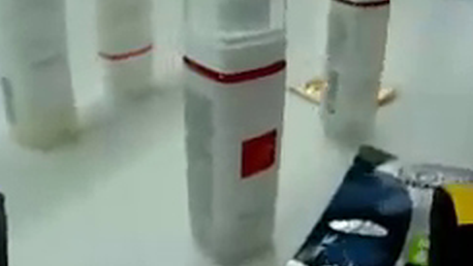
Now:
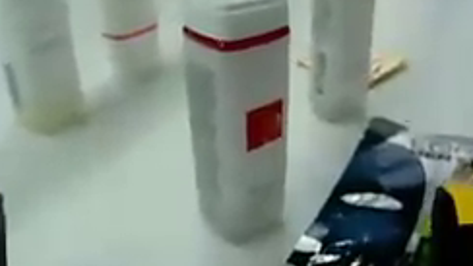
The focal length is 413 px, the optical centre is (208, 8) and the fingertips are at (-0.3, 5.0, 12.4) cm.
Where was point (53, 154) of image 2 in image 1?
[45, 170]
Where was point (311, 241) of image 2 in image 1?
[298, 265]
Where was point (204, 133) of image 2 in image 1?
[199, 159]
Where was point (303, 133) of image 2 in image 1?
[295, 161]
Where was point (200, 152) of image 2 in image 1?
[195, 177]
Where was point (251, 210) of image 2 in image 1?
[241, 235]
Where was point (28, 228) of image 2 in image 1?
[23, 240]
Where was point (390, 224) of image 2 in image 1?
[376, 249]
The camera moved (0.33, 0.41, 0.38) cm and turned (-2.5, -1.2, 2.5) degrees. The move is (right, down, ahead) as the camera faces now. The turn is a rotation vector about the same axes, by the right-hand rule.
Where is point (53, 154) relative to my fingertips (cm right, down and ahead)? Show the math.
Match in image 1: (45, 170)
Lens distortion: too large to triangulate
Depth ≈ 19.9 cm
Right of the camera ≈ -8.3 cm
Down from the camera ≈ 7.7 cm
Offset = (right, down, depth) - fingertips = (-8.3, 7.7, 19.9) - (-0.3, 5.0, 12.4) = (-8.0, 2.7, 7.5) cm
Between the fingers? no
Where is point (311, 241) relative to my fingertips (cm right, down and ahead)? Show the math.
Match in image 1: (298, 265)
Lens distortion: too large to triangulate
Depth ≈ 13.3 cm
Right of the camera ≈ 3.8 cm
Down from the camera ≈ 8.7 cm
Offset = (right, down, depth) - fingertips = (3.8, 8.7, 13.3) - (-0.3, 5.0, 12.4) = (4.1, 3.7, 0.9) cm
Between the fingers? no
